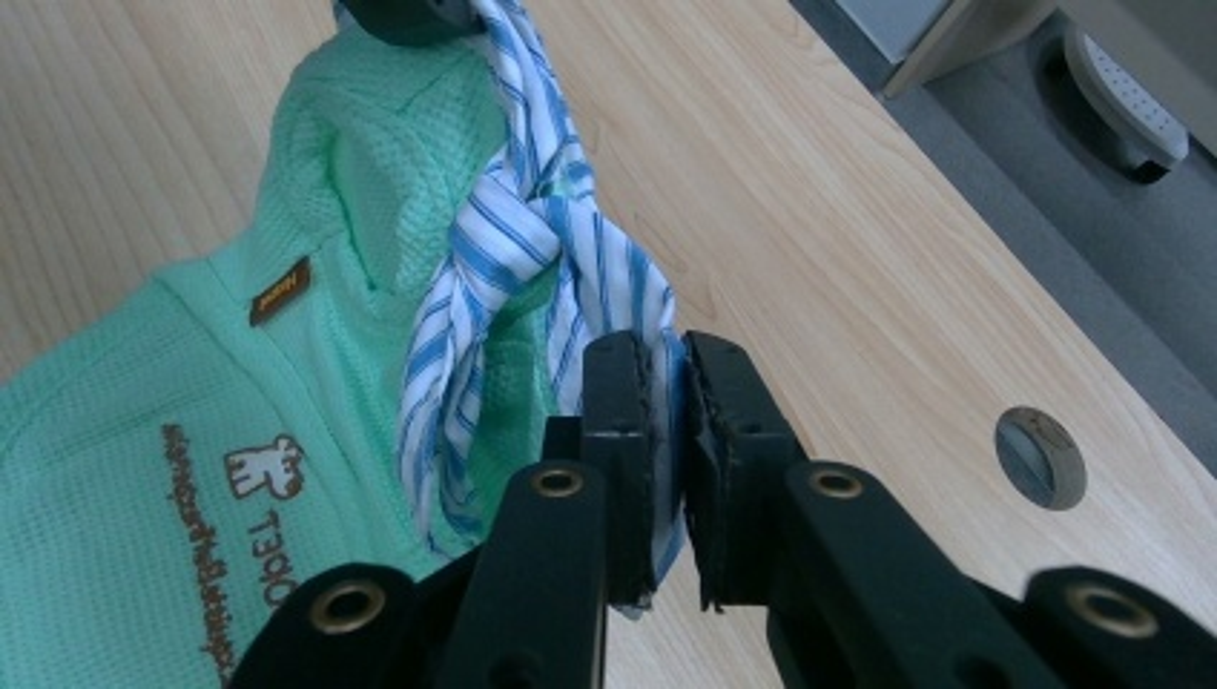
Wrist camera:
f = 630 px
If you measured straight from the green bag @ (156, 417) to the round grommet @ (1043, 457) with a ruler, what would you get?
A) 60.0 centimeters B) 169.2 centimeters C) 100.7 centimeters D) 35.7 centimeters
D)
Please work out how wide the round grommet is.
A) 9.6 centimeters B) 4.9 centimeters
B)
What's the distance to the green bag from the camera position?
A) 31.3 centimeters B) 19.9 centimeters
B)
